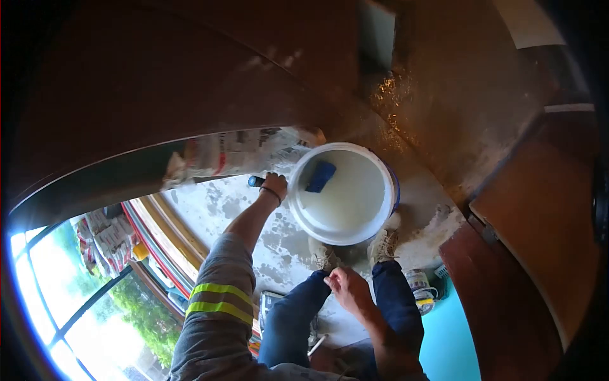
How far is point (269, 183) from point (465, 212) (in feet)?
2.840

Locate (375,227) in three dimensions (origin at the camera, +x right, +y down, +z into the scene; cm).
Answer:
(19.3, 8.9, 54.4)

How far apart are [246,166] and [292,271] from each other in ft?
2.397

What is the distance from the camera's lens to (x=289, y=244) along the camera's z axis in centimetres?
98.8

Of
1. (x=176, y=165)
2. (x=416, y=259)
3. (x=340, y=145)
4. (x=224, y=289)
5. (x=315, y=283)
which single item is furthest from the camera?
(x=416, y=259)

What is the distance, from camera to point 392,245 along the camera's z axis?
722mm

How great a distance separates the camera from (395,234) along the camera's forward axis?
2.442 ft

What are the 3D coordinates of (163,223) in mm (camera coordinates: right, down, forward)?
(-1035, 186, 1098)

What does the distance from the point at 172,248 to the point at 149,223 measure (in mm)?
287

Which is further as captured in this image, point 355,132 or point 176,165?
point 355,132

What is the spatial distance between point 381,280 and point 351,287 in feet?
0.900

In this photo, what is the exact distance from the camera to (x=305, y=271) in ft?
3.337

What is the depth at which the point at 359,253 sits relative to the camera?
902mm

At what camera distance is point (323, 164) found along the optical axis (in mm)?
578

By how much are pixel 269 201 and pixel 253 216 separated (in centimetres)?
11.0

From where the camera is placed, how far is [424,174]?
0.702 meters

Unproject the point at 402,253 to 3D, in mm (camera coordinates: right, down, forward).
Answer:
(452, 276, 847)

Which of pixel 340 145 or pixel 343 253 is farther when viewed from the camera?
pixel 343 253

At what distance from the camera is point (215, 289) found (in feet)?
0.768

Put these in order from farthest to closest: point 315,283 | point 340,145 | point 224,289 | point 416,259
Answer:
point 416,259
point 315,283
point 340,145
point 224,289

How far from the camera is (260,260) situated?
42.13 inches

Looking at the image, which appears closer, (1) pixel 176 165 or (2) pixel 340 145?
(1) pixel 176 165

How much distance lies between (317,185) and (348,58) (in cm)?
37.2
